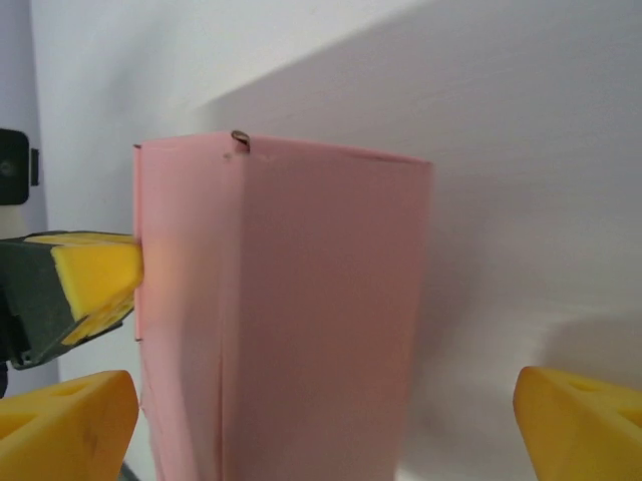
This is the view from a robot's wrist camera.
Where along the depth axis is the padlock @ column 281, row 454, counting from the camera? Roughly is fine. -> Padlock not visible
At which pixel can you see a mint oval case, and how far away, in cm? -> Not visible
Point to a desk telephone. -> Can't see any desk telephone
